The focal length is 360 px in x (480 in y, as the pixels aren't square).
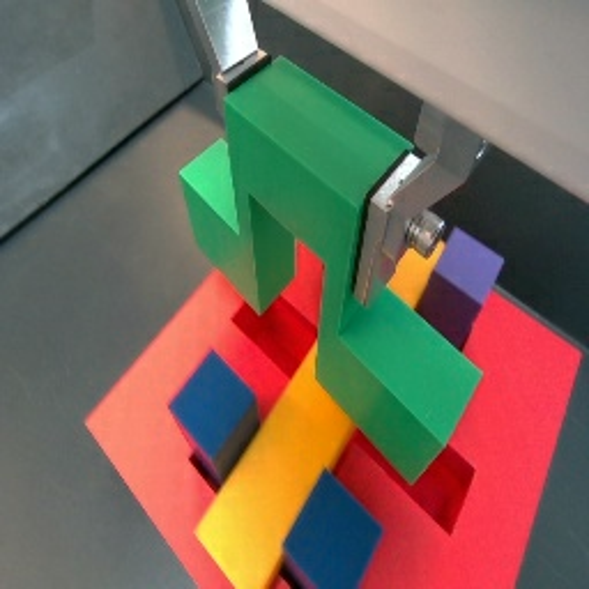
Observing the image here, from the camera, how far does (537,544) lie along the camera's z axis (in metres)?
0.238

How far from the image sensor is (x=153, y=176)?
1.290 ft

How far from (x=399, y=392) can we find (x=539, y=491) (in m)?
0.127

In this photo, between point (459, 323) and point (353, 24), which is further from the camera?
point (459, 323)

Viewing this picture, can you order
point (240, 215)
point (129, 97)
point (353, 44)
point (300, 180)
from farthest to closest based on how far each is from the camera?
point (129, 97) > point (240, 215) > point (300, 180) > point (353, 44)

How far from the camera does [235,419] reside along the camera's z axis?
0.166 metres

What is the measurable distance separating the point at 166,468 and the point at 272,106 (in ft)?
0.539

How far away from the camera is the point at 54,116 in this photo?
37.5 cm

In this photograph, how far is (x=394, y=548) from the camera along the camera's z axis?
0.622 ft

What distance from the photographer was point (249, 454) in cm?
18.5

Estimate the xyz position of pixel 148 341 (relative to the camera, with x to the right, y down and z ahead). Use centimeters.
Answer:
(-11.9, 3.0, 30.6)

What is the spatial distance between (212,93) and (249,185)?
1.169 feet

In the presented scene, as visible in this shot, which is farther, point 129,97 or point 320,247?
point 129,97

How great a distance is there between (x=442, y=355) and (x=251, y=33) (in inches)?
4.84

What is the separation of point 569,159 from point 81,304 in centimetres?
35.3

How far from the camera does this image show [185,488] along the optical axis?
20.5 cm

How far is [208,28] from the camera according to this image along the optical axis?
0.418 ft

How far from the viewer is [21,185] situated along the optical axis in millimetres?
360

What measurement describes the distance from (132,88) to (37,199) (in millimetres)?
140

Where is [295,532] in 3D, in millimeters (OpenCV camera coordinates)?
(3, 72, 145)

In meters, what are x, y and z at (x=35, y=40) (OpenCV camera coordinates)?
(-0.259, -0.196, 0.366)

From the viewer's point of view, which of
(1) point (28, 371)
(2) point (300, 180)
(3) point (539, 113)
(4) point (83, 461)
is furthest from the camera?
(1) point (28, 371)

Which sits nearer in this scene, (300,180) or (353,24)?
(353,24)
